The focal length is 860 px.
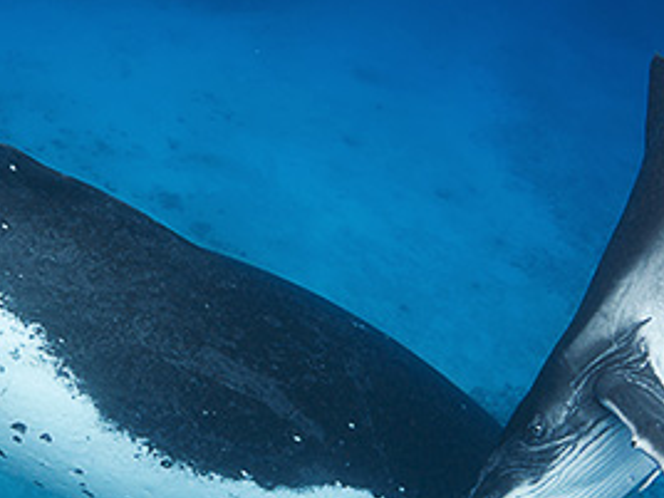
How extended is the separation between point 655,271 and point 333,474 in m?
2.51

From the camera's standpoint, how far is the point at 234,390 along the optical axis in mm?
4976

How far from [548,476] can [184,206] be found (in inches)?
343

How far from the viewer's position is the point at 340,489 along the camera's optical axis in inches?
206

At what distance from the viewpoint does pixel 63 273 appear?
4.80m

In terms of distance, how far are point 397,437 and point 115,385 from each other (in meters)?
1.74

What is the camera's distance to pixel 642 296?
334 centimetres

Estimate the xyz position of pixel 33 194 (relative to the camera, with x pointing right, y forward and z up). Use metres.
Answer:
(-1.77, 4.89, 0.33)

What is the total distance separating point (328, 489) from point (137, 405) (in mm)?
1265

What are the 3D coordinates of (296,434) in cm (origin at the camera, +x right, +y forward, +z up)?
(-23, 509, -110)

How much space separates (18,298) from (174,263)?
946 millimetres

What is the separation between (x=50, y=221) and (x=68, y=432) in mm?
1299

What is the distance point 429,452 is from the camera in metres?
5.45

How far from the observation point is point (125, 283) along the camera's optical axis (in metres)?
4.87

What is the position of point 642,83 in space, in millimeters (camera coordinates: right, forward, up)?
(7620, 24449, 4168)

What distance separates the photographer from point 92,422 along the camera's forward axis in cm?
493

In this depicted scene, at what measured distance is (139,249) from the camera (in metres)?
5.00

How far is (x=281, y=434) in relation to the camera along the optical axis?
506 cm
